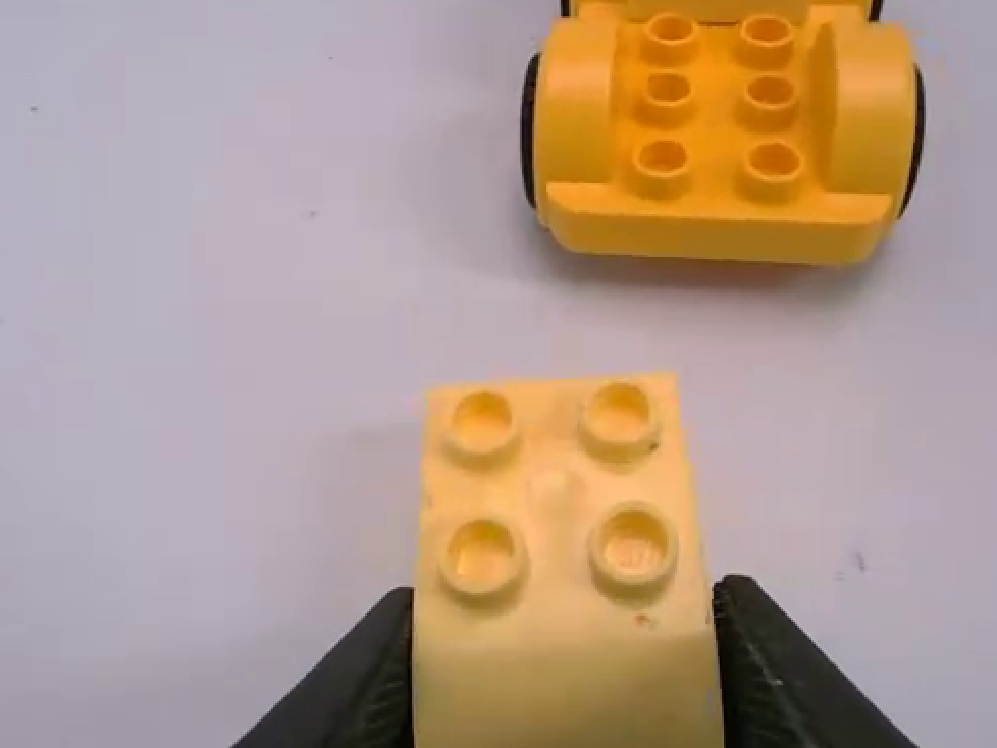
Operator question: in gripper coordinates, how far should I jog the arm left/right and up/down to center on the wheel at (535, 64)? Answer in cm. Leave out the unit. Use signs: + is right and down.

-1, -6

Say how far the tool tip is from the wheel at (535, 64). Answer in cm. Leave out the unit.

8

